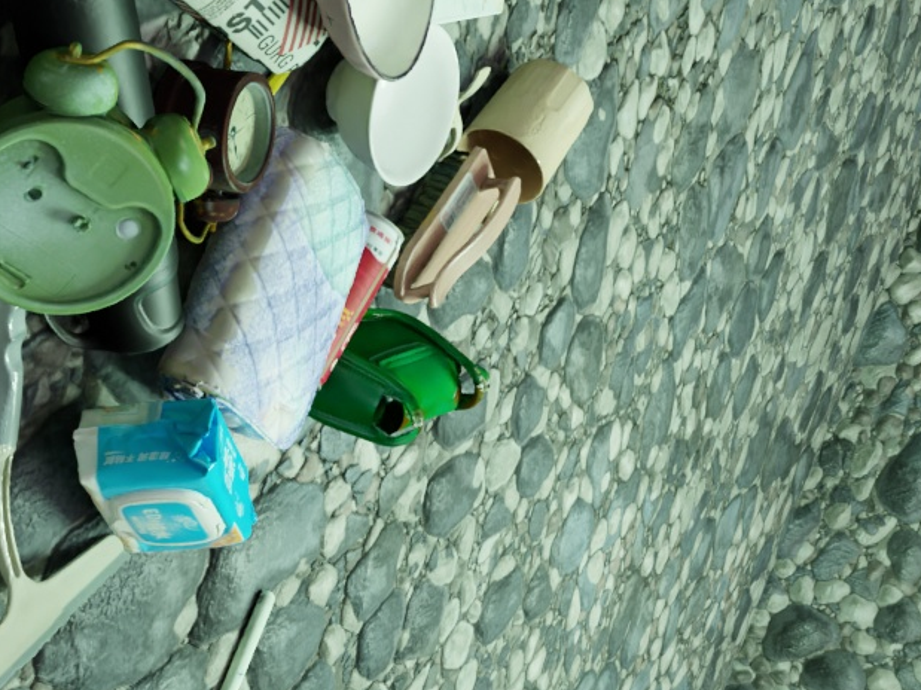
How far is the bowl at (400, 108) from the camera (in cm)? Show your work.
Edges: (432, 26), (431, 167)
Real size across the line of sight ~ 10.3 cm
Size in the image = sqrt((432 - 431)**2 + (167 - 26)**2) = 141 px
Focal length ~ 1370 px
Distance = focal length * real size / size in the image = 1370 * 10.3 / 141 = 100.1 cm
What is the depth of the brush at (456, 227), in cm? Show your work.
Edges: (508, 176), (400, 300)
Real size across the line of sight ~ 13.6 cm
Size in the image = sqrt((508 - 400)**2 + (300 - 176)**2) = 164 px
Distance = focal length * real size / size in the image = 1370 * 13.6 / 164 = 113.6 cm
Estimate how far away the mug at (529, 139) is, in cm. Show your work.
Edges: (575, 72), (494, 173)
Real size across the line of sight ~ 11.4 cm
Size in the image = sqrt((575 - 494)**2 + (173 - 72)**2) = 129 px
Distance = focal length * real size / size in the image = 1370 * 11.4 / 129 = 121.1 cm
